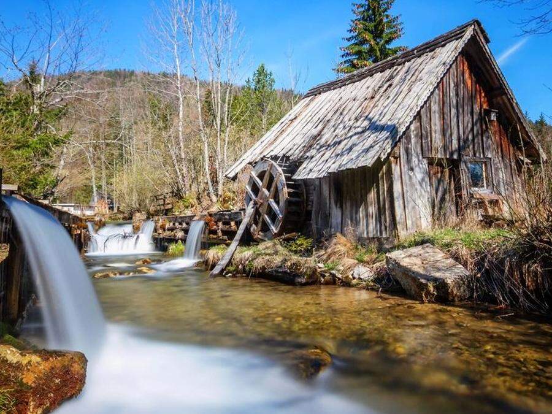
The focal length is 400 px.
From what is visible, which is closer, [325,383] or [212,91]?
[325,383]

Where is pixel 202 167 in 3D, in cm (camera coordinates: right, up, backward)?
(-433, 236, -2353)

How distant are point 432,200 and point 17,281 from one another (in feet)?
26.7

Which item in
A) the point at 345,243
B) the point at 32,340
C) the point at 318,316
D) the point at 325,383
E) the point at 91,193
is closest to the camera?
the point at 325,383

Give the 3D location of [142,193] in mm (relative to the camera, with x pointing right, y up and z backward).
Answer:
(-9271, 942, -27697)

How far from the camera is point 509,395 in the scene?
121 inches

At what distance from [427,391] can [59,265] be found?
4552 millimetres

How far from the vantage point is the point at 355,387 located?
3504 millimetres

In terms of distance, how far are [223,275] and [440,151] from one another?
6135 mm

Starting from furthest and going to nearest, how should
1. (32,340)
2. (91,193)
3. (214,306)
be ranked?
(91,193)
(214,306)
(32,340)

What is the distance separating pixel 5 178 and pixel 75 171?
15.3 meters

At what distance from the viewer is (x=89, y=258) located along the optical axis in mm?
15192

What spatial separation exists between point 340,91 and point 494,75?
5.10 m

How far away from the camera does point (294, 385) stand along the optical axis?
11.8 feet

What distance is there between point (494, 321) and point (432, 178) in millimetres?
5063

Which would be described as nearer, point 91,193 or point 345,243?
point 345,243

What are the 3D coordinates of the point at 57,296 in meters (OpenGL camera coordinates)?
(-2.71, -1.11, -4.96)

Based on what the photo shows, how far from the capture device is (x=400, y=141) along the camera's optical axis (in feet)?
29.6

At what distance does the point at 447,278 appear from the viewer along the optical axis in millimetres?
5825

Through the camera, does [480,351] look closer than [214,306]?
Yes

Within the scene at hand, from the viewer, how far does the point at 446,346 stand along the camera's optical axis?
163 inches

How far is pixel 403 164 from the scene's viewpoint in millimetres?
8997

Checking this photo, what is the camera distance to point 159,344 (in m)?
4.82
